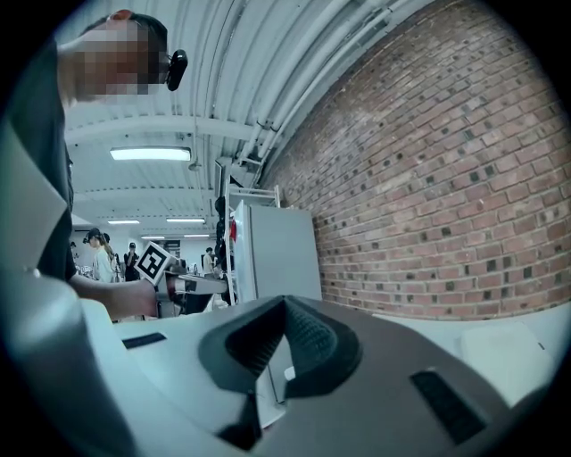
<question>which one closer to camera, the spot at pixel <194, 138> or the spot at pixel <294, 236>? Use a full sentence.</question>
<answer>Measured from the camera, the closer of the spot at pixel <194, 138> and the spot at pixel <294, 236> is the spot at pixel <294, 236>.</answer>
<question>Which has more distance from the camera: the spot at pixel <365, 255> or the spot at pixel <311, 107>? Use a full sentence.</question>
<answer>Looking at the spot at pixel <311, 107> and the spot at pixel <365, 255>, the one further back is the spot at pixel <311, 107>.</answer>
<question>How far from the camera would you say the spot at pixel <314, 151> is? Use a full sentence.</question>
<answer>The camera's distance to the spot at pixel <314, 151> comes out to 110.0 centimetres.</answer>
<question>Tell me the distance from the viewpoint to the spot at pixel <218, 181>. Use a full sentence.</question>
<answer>The camera is separated from the spot at pixel <218, 181> by 229.6 centimetres.</answer>
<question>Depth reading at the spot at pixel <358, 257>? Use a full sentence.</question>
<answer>From the viewpoint of this photo, the spot at pixel <358, 257> is 76.4 centimetres away.</answer>
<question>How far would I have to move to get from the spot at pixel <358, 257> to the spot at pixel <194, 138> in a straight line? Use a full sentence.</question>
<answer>Between the spot at pixel <358, 257> and the spot at pixel <194, 138>, the distance is 211.6 centimetres.</answer>
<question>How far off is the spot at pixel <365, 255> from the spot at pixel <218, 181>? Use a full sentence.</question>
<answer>The spot at pixel <365, 255> lies at a distance from the spot at pixel <218, 181> of about 259.1 centimetres.</answer>
